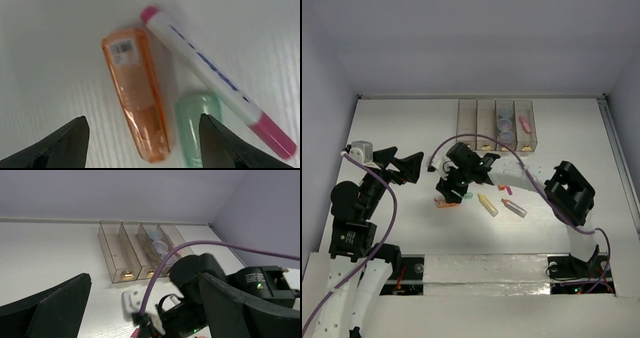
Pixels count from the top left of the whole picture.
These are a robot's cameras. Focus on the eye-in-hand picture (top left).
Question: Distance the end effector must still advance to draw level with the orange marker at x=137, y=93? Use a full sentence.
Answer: The orange marker at x=137, y=93 lies ahead of the gripper tips, along the gripper axis, by 34 mm.

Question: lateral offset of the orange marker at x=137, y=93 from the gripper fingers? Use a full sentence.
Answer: The lateral shift required before the jaws line up with the orange marker at x=137, y=93 is 5 mm left.

